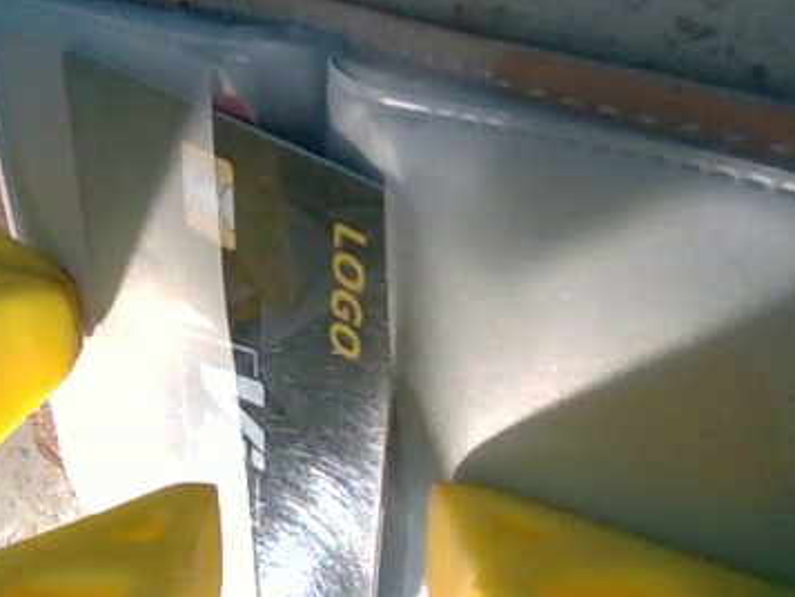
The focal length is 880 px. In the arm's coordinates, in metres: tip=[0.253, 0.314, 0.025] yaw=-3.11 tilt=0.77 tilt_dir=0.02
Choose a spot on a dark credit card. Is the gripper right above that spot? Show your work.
Dark credit card: at (319, 373)
Where the gripper would land: (363, 494)
Offset right in the picture ~ -0.007 m
Offset up in the picture ~ 0.014 m
Picture right, in the arm's axes = (cos(yaw), sin(yaw)) = (cos(-3.11), sin(-3.11)) = (-1.000, -0.032)
Picture up, in the arm's axes = (-sin(yaw), cos(yaw)) = (0.032, -1.000)
Move = offset right * picture right + offset up * picture up = -0.007 * (-1.000, -0.032) + 0.014 * (0.032, -1.000) = (0.007, -0.014) m
New position = tip + move = (0.253, 0.314) + (0.007, -0.014) = (0.260, 0.300) m
Distance to move = sqrt(0.007**2 + (-0.014)**2) = 0.016 m
Lined up (within 0.02 m)? 0.016 < 0.02, so yes
